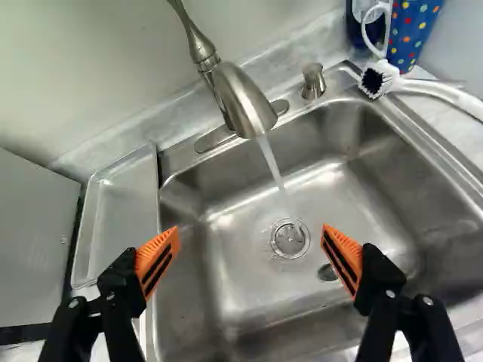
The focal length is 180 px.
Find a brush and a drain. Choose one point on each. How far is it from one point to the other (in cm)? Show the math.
Brush: at (381, 78), depth ≈ 33.1 cm
Drain: at (287, 246), depth ≈ 50.7 cm
Offset in the image plane ≈ 39.4 cm
Depth offset = 50.7 − 33.1 = 17.6 cm
Straight-line distance = √(offset in the image plane² + depth offset²) = √(39.4² + 17.6²) = 43.2 cm
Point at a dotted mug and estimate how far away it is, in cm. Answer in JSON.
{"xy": [411, 18], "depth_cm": 28.4}
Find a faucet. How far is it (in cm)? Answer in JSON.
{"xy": [250, 116], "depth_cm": 19.4}
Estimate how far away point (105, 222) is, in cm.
45.3
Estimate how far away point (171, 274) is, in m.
0.371
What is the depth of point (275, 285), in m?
0.469
